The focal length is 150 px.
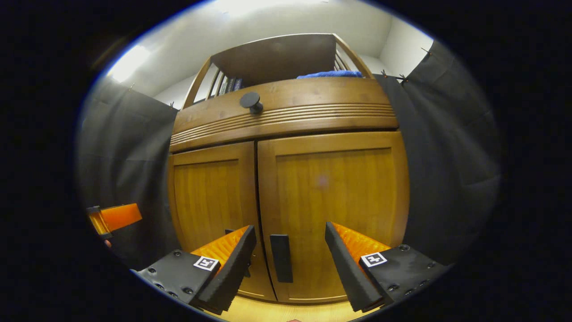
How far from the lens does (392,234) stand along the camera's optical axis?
18.7cm

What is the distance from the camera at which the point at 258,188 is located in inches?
9.87

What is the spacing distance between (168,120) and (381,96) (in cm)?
135.4

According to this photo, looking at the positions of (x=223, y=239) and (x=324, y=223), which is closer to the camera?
(x=223, y=239)

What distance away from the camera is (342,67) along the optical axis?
0.44 meters

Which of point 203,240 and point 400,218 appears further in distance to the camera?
point 203,240

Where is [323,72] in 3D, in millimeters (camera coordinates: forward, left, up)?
(303, -99, 281)

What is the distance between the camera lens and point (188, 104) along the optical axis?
408mm

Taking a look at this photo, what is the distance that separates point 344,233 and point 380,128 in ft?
0.72

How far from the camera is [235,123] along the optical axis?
0.28 m

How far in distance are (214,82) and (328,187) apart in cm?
80.2

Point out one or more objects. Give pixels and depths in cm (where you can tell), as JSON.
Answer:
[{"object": "shoe cabinet", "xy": [286, 134], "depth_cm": 25.6}, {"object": "floor", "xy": [286, 311]}]

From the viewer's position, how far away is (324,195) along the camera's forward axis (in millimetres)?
227

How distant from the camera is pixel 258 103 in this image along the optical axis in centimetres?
25.3

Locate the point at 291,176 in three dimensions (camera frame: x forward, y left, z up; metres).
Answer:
(0.241, -0.007, -0.023)

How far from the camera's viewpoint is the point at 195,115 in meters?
0.32

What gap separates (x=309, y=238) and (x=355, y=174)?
0.15m

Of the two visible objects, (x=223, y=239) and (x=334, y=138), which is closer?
(x=223, y=239)
